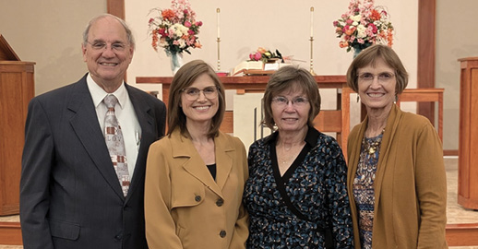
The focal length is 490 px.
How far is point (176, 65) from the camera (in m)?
4.81
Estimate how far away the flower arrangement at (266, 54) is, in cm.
472.9
